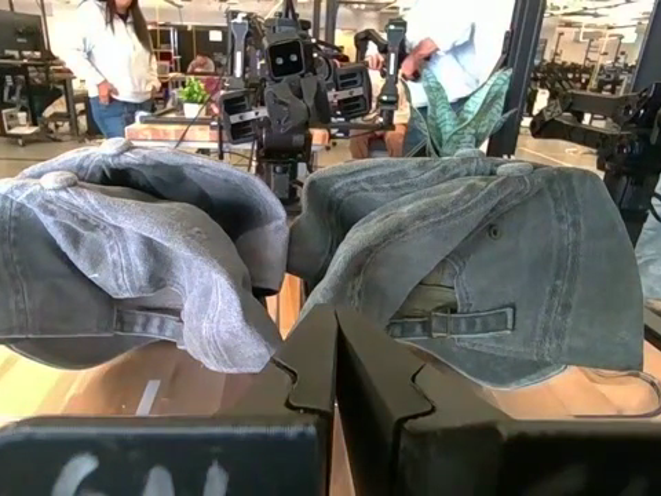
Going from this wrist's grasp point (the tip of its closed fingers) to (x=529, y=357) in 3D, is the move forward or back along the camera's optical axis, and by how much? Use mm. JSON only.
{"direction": "forward", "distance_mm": 99}

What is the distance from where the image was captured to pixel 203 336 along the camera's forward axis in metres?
0.25

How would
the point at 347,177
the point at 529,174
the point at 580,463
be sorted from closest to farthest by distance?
1. the point at 580,463
2. the point at 529,174
3. the point at 347,177

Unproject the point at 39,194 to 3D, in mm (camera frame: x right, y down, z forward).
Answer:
(-178, -32, 259)

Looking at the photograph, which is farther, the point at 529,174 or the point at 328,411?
the point at 529,174

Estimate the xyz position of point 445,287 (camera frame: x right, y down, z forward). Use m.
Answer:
(0.054, 0.018, 0.214)

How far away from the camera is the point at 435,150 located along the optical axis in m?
0.68

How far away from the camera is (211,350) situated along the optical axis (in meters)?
0.25

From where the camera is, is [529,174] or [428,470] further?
[529,174]

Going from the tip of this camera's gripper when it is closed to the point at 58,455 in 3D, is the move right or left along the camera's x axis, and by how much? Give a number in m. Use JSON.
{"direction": "left", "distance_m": 0.024}

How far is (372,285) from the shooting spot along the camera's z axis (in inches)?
8.05

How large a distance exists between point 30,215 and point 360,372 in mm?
275

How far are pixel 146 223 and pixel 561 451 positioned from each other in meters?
0.25

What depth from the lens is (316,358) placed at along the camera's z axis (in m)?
0.08

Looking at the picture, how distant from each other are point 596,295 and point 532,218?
4.5 centimetres

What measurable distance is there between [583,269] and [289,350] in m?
0.17

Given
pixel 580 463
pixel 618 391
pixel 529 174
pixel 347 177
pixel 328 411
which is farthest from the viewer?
pixel 618 391

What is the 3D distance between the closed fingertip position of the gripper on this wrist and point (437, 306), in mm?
117

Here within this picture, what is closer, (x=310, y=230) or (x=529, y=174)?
(x=529, y=174)

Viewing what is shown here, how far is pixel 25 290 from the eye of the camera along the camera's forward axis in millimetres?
267

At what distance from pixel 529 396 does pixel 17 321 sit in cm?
35.9

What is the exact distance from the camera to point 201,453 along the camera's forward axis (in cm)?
3.5

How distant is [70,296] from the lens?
0.28 metres

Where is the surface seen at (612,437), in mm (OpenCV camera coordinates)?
(23, 15, 37)

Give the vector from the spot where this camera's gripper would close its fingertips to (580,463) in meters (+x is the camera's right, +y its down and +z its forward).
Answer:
(0.018, -0.002, -0.072)

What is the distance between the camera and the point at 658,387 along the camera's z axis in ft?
1.15

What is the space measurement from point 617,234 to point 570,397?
193 millimetres
